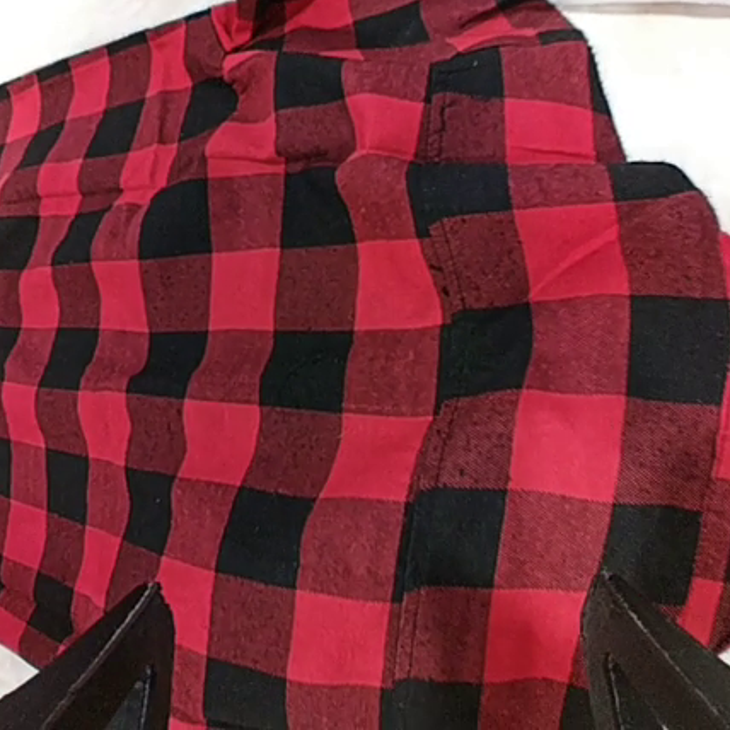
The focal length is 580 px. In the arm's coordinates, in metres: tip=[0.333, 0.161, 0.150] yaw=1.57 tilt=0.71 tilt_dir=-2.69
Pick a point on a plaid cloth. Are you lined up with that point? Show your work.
Plaid cloth: at (302, 316)
Where the gripper would land if it went straight down: (491, 517)
Gap right in the image ≈ -0.084 m
Gap up in the image ≈ 0.086 m
Image right, in the arm's axes = (cos(yaw), sin(yaw)) = (cos(1.57), sin(1.57)) = (0.001, 1.000)
Image up, in the arm's axes = (-sin(yaw), cos(yaw)) = (-1.000, 0.001)
Move = gap right × image right + gap up × image up = -0.084 × (0.001, 1.000) + 0.086 × (-1.000, 0.001) = (-0.086, -0.084) m
Goal = tip + move = (0.333, 0.161) + (-0.086, -0.084) = (0.247, 0.077) m
Distance to move = √((-0.086)² + (-0.084)²) = 0.120 m
Lined up (within 0.02 m)? 0.120 ≥ 0.02, so no
